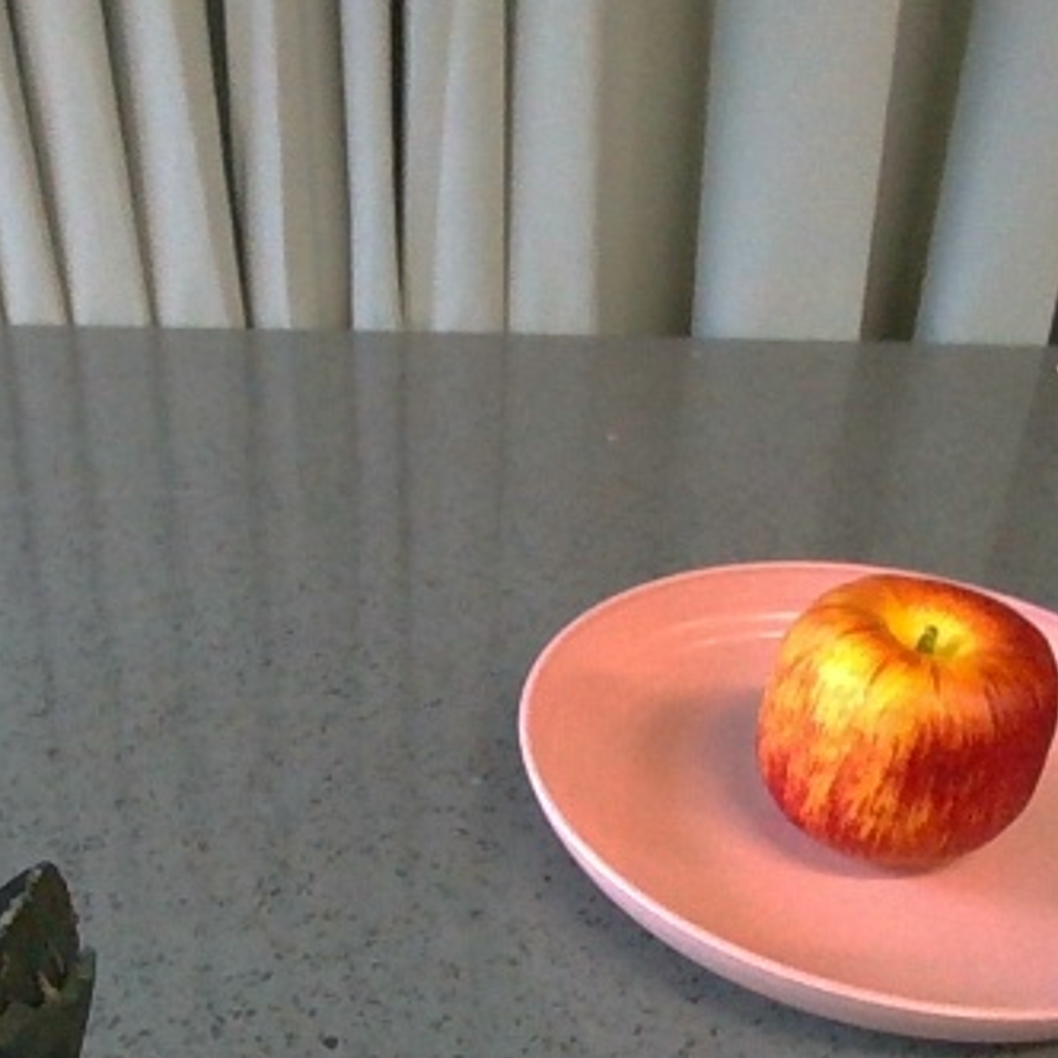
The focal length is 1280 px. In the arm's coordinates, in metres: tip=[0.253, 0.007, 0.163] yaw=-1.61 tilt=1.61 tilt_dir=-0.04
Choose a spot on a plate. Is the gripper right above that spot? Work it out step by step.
Plate: pixel (667, 791)
Spot straight below the gripper: below the image
Gap right in the image ~ 0.051 m
Gap up in the image ~ 0.210 m
Image right, in the arm's axes = (cos(yaw), sin(yaw)) = (cos(-1.61), sin(-1.61)) = (-0.039, -0.999)
Image up, in the arm's axes = (-sin(yaw), cos(yaw)) = (0.999, -0.039)
Move = gap right * image right + gap up * image up = 0.051 * (-0.039, -0.999) + 0.210 * (0.999, -0.039) = (0.208, -0.059) m
Target = tip + move = (0.253, 0.007) + (0.208, -0.059) = (0.461, -0.052) m
Length of the move = sqrt(0.208**2 + (-0.059)**2) = 0.216 m
Lined up (within 0.02 m)? 0.216 >= 0.02, so no
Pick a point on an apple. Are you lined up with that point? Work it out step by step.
Apple: pixel (913, 715)
Spot straight below the gripper: below the image
Gap right in the image ~ 0.096 m
Gap up in the image ~ 0.167 m
Image right, in the arm's axes = (cos(yaw), sin(yaw)) = (cos(-1.61), sin(-1.61)) = (-0.039, -0.999)
Image up, in the arm's axes = (-sin(yaw), cos(yaw)) = (0.999, -0.039)
Move = gap right * image right + gap up * image up = 0.096 * (-0.039, -0.999) + 0.167 * (0.999, -0.039) = (0.163, -0.102) m
Target = tip + move = (0.253, 0.007) + (0.163, -0.102) = (0.416, -0.095) m
Length of the move = sqrt(0.163**2 + (-0.102)**2) = 0.192 m
Lined up (within 0.02 m)? 0.192 >= 0.02, so no
